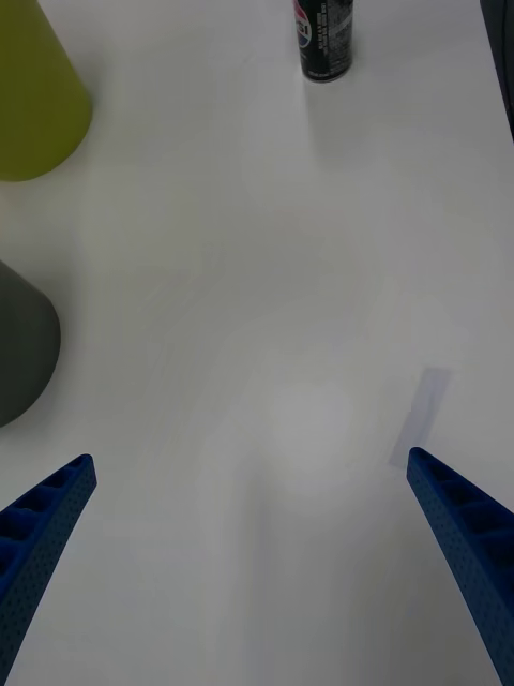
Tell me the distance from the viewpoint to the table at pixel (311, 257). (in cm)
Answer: 38.2
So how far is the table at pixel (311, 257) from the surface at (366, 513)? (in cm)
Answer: 21.8
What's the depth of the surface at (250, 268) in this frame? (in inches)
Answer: 15.4
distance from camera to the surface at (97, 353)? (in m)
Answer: 0.399
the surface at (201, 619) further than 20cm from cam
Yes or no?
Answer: yes
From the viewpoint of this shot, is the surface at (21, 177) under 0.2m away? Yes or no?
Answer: no
